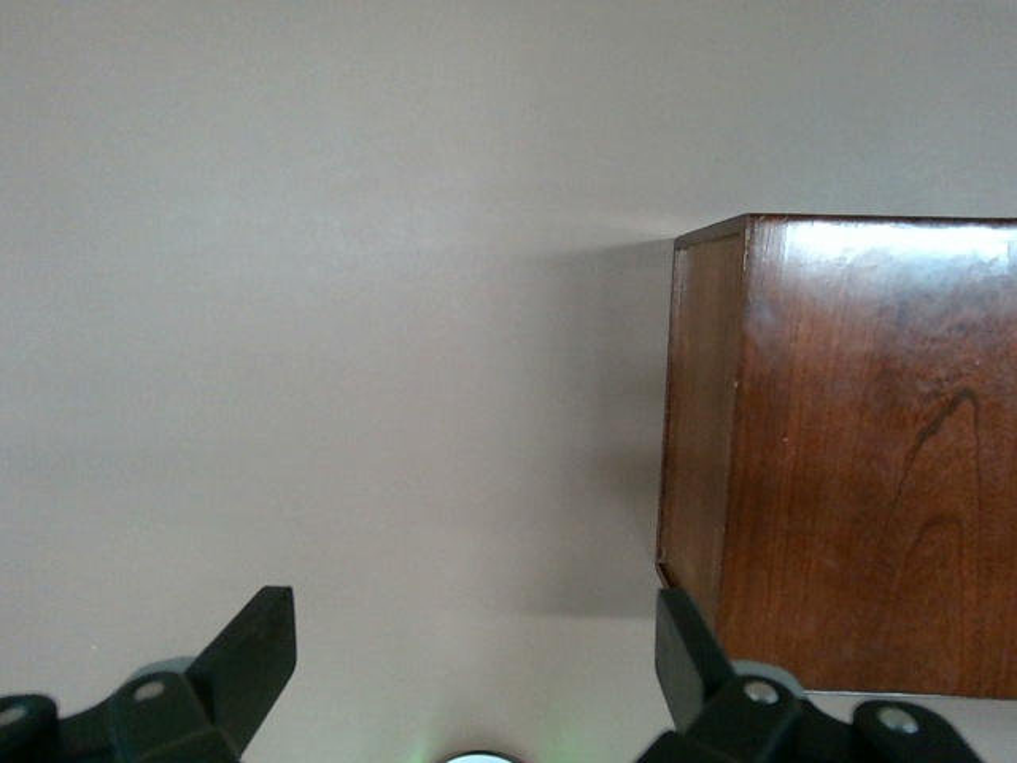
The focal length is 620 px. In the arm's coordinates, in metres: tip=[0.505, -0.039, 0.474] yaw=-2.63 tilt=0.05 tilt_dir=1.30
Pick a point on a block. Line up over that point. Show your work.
Block: at (838, 525)
Going straight down, the gripper lands at: (520, 391)
Offset right in the picture: about 0.229 m
Offset up in the picture: about -0.071 m
Picture right, in the arm's axes = (cos(yaw), sin(yaw)) = (cos(-2.63), sin(-2.63)) = (-0.872, -0.490)
Picture up, in the arm's axes = (-sin(yaw), cos(yaw)) = (0.490, -0.872)
Move = offset right * picture right + offset up * picture up = 0.229 * (-0.872, -0.490) + (-0.071) * (0.490, -0.872) = (-0.234, -0.050) m
New position = tip + move = (0.505, -0.039) + (-0.234, -0.050) = (0.271, -0.089) m
Length of the move = sqrt((-0.234)^2 + (-0.050)^2) = 0.239 m
Lined up before moving (within 0.02 m)? 0.239 >= 0.02, so no
